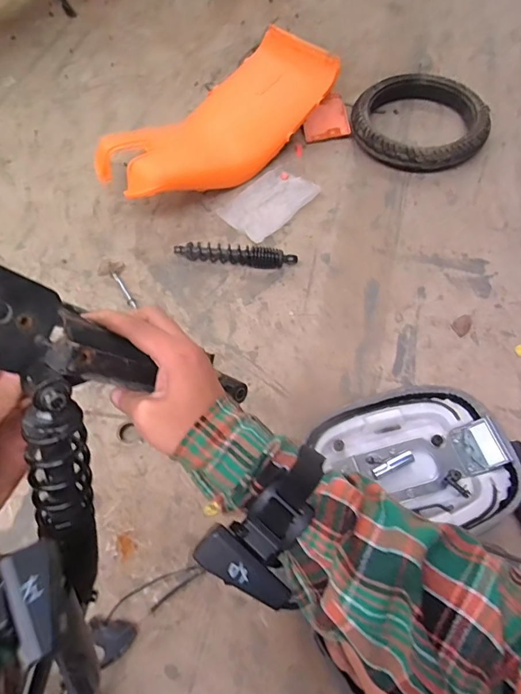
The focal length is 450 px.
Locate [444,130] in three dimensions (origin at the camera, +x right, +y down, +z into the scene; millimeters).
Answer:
(544, -640, 1321)

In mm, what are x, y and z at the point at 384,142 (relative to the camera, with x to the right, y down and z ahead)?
(329, -544, 1189)

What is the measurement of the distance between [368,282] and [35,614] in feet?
2.999

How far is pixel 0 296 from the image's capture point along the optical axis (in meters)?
0.285

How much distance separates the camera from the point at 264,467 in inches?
12.05

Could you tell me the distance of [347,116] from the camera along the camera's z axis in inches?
51.08

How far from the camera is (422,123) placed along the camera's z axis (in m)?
1.336

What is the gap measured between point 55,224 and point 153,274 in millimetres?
330

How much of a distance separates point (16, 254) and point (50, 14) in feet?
3.921

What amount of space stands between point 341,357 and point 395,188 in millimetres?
540

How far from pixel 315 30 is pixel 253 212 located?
2.973 feet

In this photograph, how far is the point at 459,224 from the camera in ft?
3.712

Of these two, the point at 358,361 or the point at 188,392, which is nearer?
the point at 188,392

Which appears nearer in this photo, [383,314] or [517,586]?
[517,586]

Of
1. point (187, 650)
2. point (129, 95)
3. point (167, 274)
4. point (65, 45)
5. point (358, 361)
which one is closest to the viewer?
point (187, 650)

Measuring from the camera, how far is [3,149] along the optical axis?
4.319 ft

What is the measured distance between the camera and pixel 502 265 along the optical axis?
1070 mm

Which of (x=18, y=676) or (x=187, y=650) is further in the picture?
(x=187, y=650)

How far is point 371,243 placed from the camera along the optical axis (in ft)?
3.617

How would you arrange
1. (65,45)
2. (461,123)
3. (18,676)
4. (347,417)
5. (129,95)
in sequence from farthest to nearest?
1. (65,45)
2. (129,95)
3. (461,123)
4. (347,417)
5. (18,676)

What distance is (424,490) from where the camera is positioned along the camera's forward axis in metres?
0.795

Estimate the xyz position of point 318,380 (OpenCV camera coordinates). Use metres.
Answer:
(0.119, 0.069, 0.924)

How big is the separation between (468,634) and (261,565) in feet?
0.429
